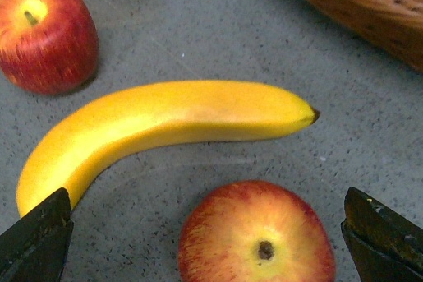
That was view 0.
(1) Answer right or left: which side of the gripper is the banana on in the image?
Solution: left
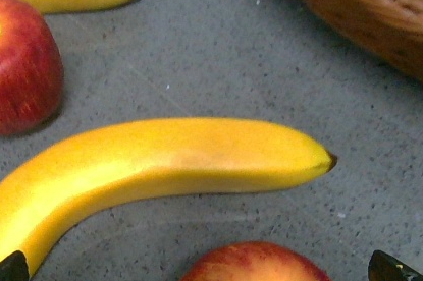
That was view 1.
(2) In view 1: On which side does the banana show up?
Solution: left
